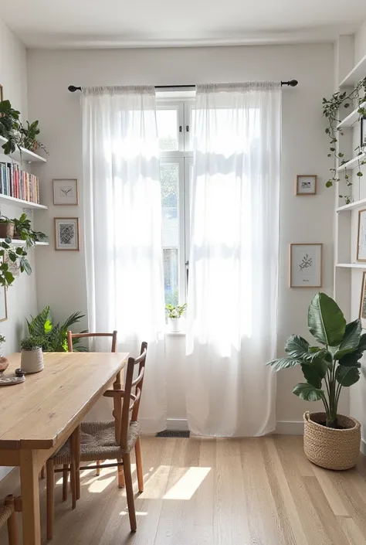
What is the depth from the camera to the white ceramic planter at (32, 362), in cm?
238.3
